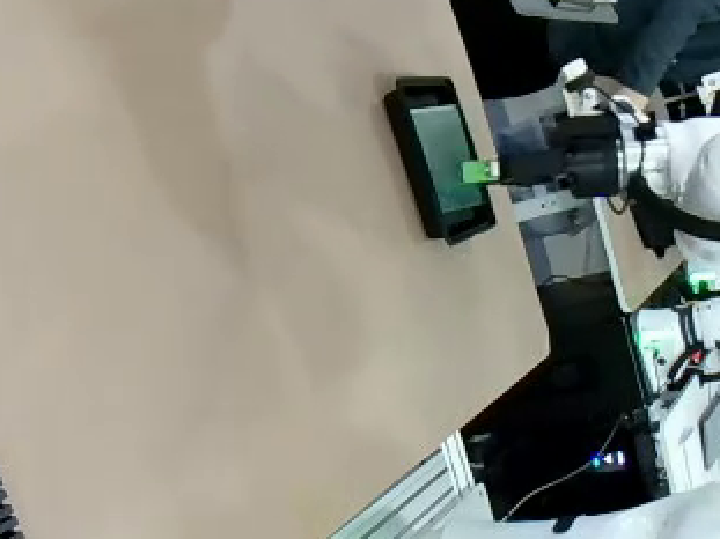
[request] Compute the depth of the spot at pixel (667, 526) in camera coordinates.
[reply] Close to 35.4 inches.
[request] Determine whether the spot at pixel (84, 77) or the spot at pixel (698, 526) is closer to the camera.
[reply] The spot at pixel (84, 77), by the look of it.
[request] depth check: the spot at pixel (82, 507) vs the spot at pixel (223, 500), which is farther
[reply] I think the spot at pixel (223, 500).
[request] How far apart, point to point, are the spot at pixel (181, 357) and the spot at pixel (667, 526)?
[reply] ~24.6 inches
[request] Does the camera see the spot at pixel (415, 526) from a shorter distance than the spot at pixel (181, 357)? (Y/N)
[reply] N.
